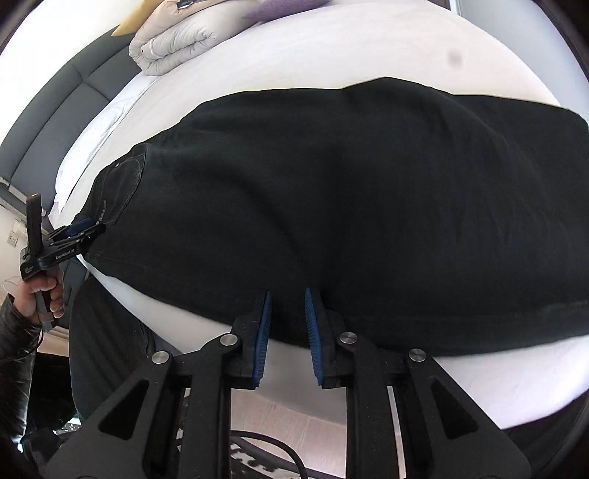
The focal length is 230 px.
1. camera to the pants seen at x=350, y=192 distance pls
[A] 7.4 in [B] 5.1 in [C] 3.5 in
B
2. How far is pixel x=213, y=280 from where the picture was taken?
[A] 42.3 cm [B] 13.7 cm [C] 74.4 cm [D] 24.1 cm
B
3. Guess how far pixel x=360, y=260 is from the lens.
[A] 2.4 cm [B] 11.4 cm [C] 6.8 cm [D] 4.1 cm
B
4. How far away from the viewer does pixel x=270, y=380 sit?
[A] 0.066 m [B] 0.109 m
B
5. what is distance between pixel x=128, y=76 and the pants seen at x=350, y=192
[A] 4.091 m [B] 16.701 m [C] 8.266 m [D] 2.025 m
D
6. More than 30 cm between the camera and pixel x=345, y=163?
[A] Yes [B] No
B
